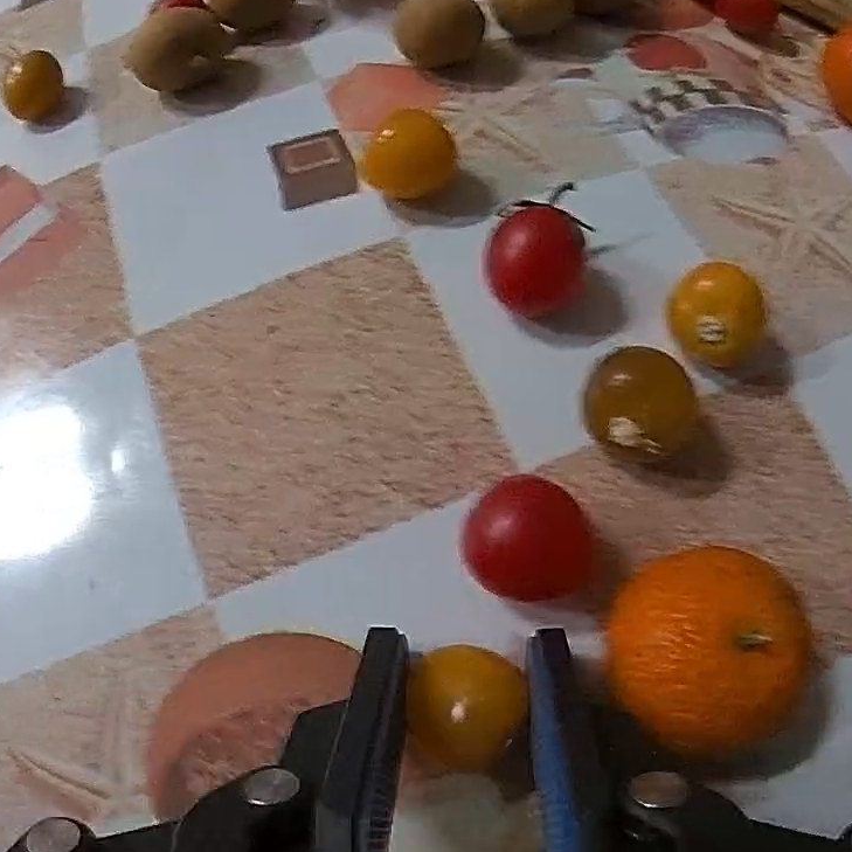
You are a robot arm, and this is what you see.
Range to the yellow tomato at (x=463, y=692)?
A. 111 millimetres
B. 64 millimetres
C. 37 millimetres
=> A. 111 millimetres
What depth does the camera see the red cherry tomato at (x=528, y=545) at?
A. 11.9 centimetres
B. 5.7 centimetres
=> A. 11.9 centimetres
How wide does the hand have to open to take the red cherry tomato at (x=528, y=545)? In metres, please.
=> 0.022 metres
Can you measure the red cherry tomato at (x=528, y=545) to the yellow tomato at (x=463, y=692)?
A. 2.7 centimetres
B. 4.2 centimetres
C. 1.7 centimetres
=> A. 2.7 centimetres
